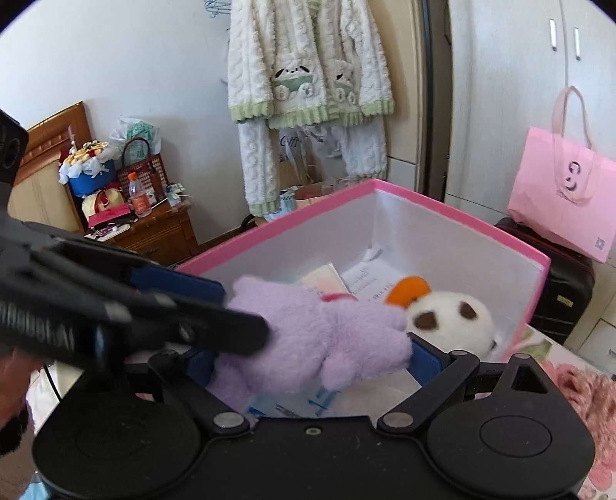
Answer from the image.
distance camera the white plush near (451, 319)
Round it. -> approx. 0.20 meters
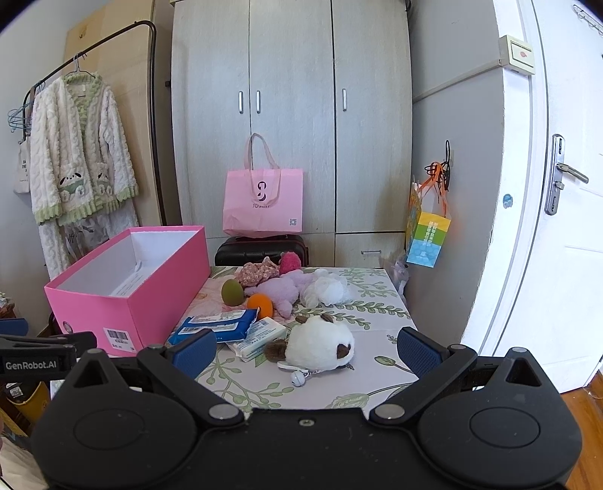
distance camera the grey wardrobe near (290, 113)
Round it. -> approx. 1.03 meters
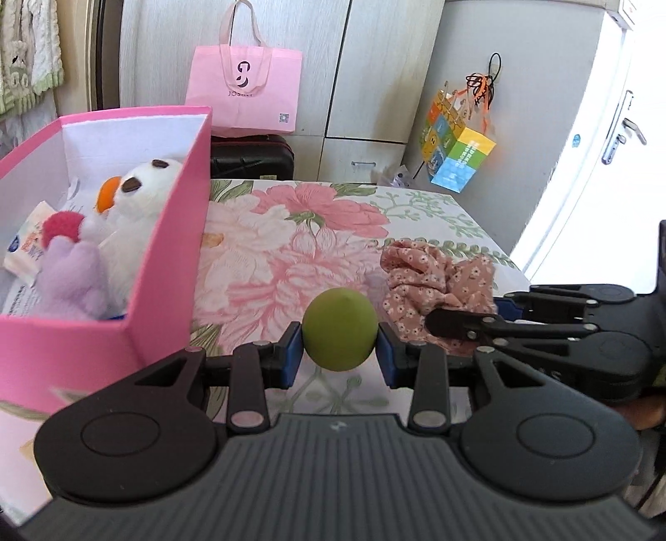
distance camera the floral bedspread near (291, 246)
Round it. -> approx. 0.31 meters
